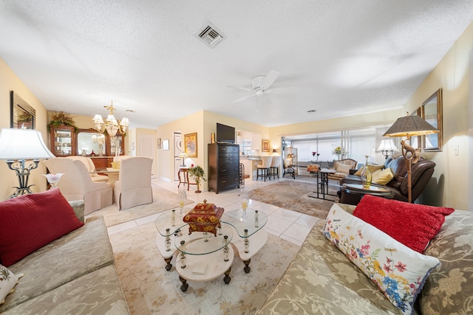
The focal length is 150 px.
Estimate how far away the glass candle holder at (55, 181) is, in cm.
188.8
